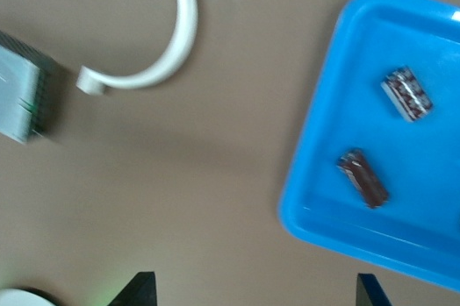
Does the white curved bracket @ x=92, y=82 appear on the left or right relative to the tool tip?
The white curved bracket @ x=92, y=82? left.
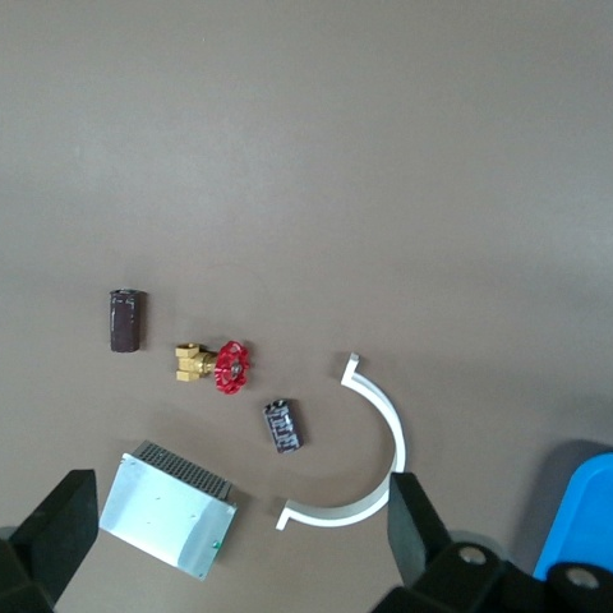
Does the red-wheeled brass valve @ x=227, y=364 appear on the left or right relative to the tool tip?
The red-wheeled brass valve @ x=227, y=364? left.
